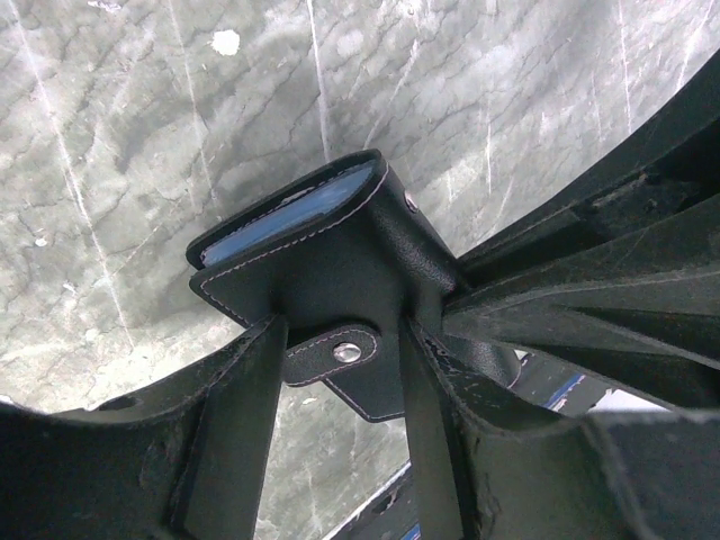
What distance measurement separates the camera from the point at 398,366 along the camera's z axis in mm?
161

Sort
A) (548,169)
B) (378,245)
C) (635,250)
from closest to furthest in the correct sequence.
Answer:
(635,250)
(378,245)
(548,169)

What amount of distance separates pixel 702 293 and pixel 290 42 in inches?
4.99

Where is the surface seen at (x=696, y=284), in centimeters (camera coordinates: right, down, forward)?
(7.2, 0.2, 9.3)

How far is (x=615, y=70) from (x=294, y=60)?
16.6 cm

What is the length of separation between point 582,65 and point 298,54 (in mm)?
138

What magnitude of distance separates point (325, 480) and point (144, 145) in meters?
0.18

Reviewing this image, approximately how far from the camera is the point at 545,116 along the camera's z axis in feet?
0.65

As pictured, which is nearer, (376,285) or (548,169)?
(376,285)

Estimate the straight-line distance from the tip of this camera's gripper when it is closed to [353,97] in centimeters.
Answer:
7.8

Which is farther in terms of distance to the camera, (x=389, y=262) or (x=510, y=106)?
(x=510, y=106)

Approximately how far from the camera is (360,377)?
0.536ft

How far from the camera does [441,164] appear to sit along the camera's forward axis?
180mm

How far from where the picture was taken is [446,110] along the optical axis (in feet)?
0.56

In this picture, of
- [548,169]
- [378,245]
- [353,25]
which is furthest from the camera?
[548,169]

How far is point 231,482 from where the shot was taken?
0.299 feet

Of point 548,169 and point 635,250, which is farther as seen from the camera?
point 548,169

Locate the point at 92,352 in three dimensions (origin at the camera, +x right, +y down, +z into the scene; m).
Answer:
(-0.085, 0.025, 0.139)

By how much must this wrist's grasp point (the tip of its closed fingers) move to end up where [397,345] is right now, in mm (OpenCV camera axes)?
(12, 6, 3)

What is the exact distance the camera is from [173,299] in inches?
5.74

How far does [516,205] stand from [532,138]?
31mm

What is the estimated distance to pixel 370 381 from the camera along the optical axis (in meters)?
0.17

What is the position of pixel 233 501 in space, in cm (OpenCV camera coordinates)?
(-2.6, 4.8, 9.2)

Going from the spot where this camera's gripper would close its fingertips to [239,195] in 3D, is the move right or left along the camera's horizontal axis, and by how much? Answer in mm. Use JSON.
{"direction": "left", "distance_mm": 40}

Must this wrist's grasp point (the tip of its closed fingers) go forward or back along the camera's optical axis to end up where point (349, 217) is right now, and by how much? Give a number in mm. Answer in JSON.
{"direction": "back", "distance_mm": 37}

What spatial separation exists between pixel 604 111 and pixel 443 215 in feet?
0.35

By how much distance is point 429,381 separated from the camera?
0.294 feet
